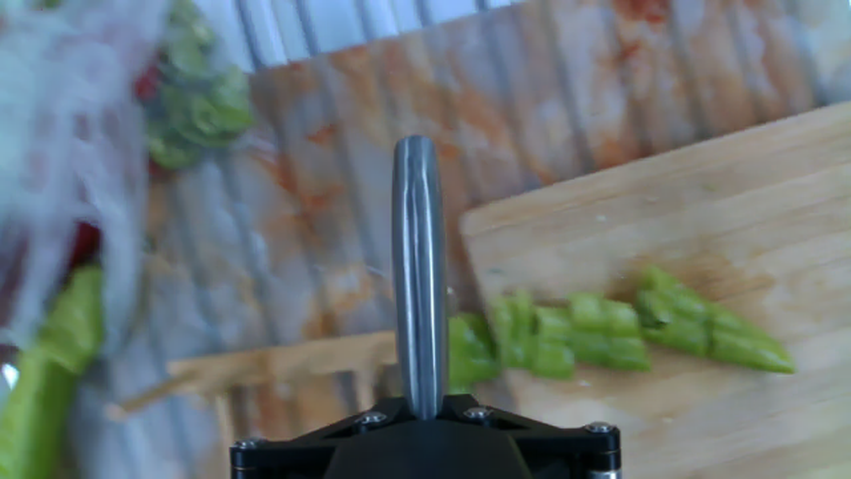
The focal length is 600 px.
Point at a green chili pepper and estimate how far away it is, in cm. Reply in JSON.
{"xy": [686, 323], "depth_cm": 37.4}
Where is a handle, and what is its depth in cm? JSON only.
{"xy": [420, 347], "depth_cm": 14.7}
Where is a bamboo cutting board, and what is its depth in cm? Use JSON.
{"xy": [725, 210], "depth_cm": 39.0}
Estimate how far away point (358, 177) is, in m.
0.42
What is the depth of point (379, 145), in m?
0.42
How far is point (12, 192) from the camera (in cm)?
34.0
